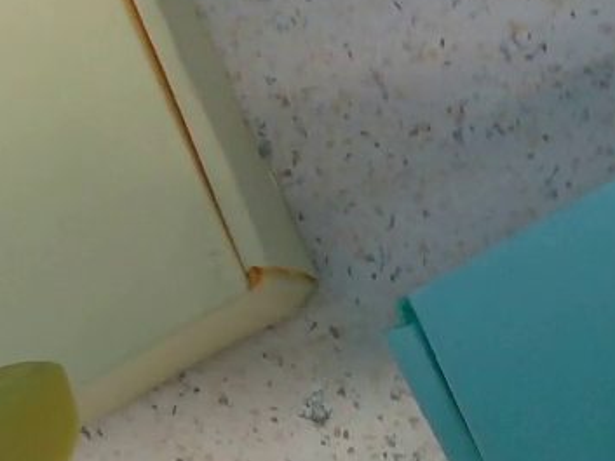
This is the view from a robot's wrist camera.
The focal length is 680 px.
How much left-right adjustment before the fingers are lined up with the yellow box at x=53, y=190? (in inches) 3.1 left
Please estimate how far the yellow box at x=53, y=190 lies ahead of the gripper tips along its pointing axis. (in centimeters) 6.5
